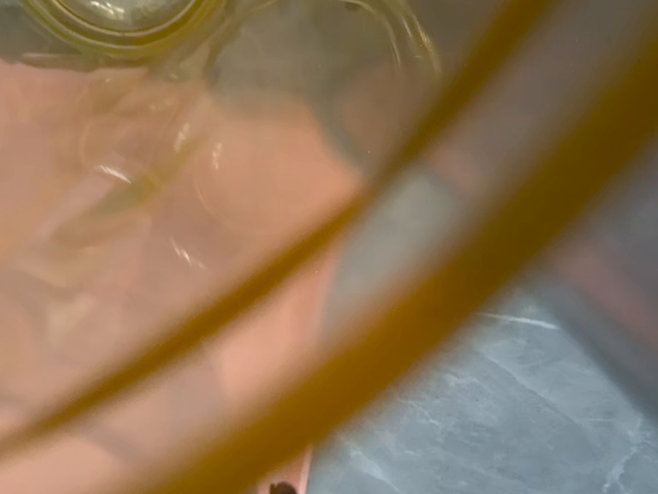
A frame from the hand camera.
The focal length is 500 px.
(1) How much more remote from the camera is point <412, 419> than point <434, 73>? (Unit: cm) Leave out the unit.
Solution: 4.4
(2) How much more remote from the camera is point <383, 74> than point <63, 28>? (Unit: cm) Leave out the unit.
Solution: 2.3
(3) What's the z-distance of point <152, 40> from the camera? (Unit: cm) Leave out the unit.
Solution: 13.3
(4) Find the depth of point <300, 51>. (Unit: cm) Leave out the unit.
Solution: 14.2
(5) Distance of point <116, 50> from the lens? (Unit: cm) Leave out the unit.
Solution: 13.1
